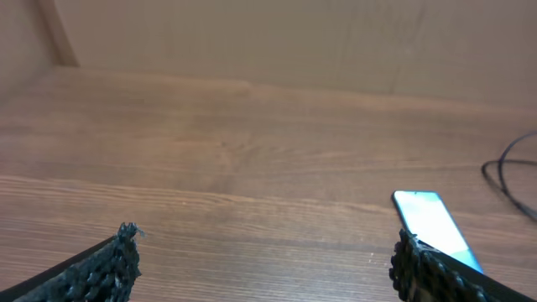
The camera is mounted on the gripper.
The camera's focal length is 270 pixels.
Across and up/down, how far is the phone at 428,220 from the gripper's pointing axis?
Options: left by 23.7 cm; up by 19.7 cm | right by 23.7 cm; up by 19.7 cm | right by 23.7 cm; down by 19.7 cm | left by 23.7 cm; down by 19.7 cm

right by 23.7 cm; down by 19.7 cm

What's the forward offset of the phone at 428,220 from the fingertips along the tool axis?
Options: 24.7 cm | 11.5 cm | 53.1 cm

24.7 cm

